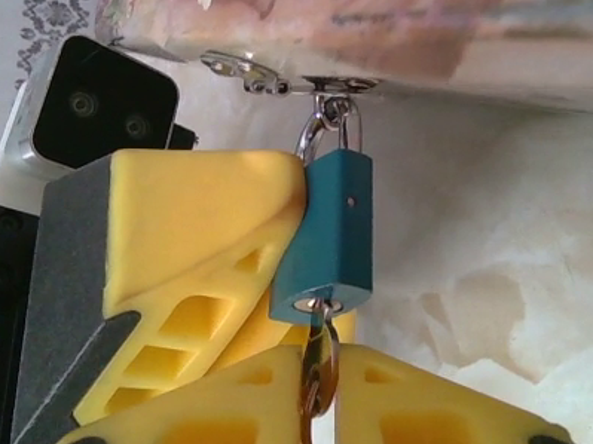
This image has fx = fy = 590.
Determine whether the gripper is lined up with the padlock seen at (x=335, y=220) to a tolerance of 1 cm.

No

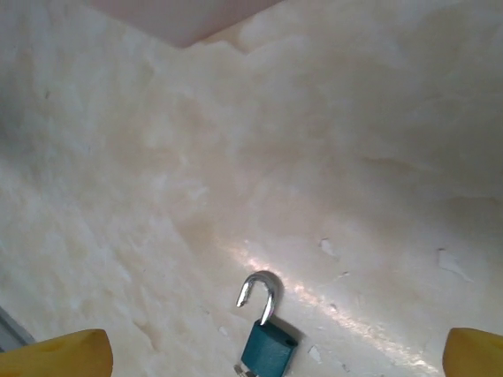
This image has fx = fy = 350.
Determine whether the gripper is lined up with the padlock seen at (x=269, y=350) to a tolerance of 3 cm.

No

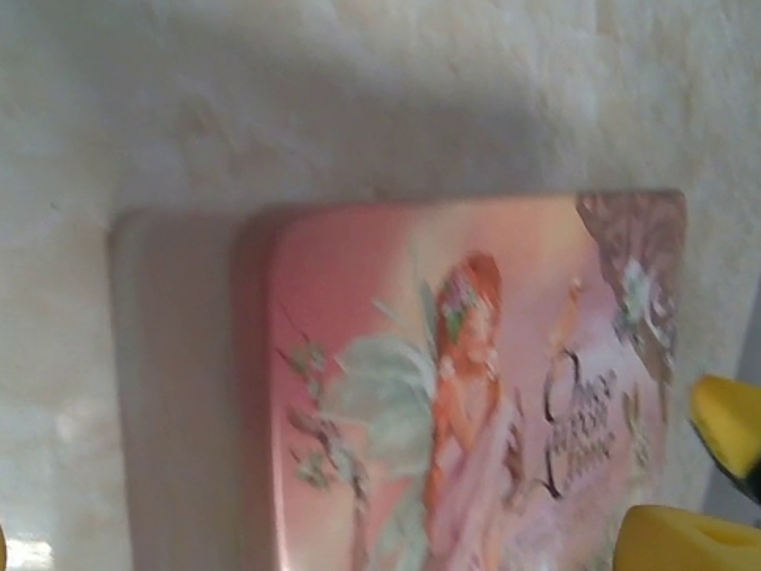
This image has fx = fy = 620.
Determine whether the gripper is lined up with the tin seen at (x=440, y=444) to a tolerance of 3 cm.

No

